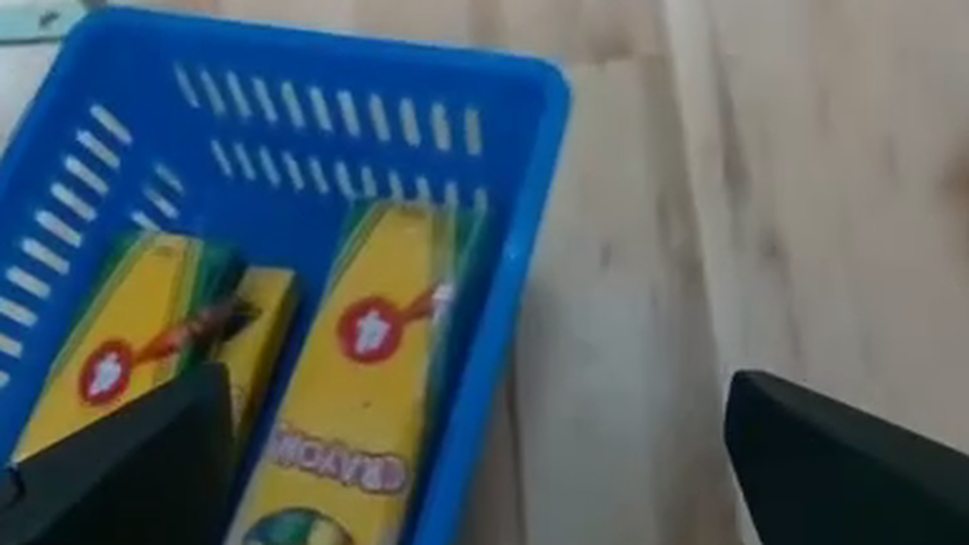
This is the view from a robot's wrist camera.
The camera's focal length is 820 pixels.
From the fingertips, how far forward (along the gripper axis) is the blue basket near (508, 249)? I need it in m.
Roughly 0.040 metres.

